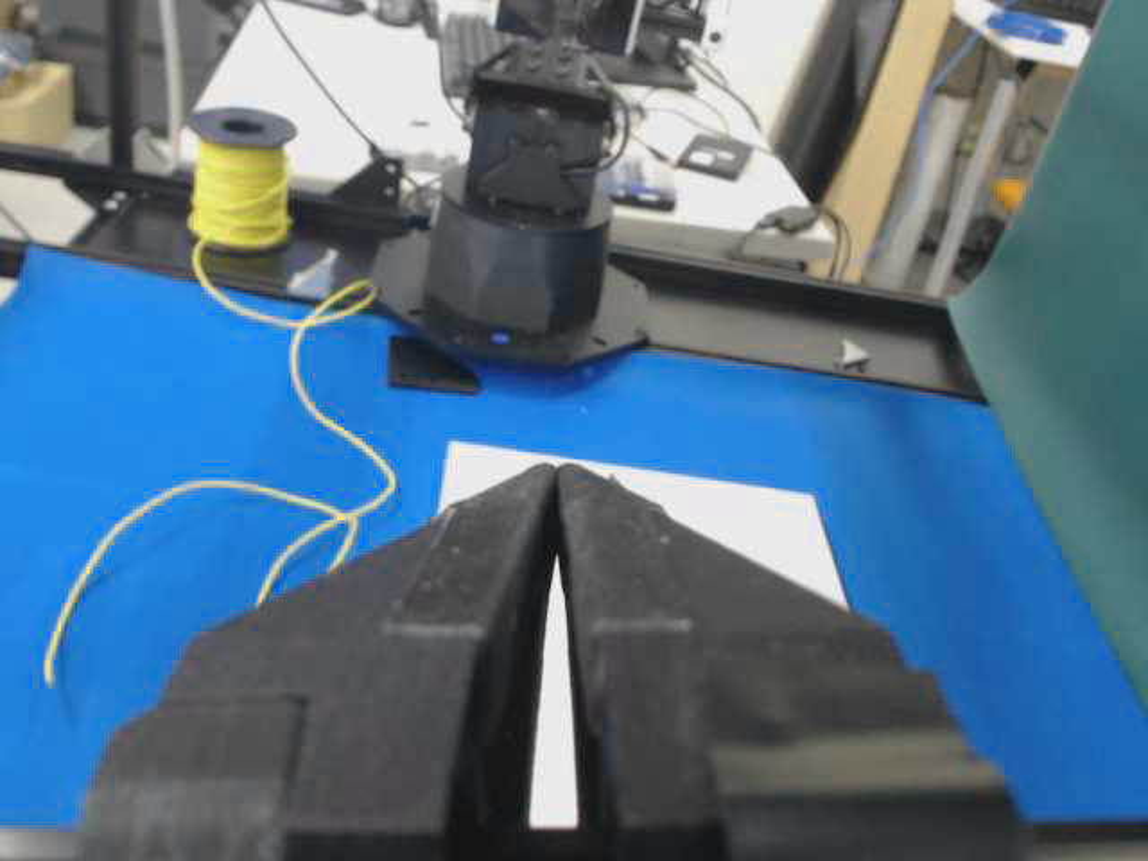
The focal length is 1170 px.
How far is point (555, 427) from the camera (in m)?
0.71
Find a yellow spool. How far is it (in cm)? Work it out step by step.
Pixel: (243, 180)
Opposite edges: (240, 250), (243, 110)
Size in pixels = √((243 − 240)² + (250 − 110)²) = 140 px
Real size ≈ 10.3 cm
Distance from the camera = focal length × real size / size in pixels = 1170 × 10.3 / 140 = 86.1 cm
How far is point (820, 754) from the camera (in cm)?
7.0
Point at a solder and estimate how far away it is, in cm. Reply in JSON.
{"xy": [330, 424], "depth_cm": 67.0}
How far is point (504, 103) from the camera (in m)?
0.66
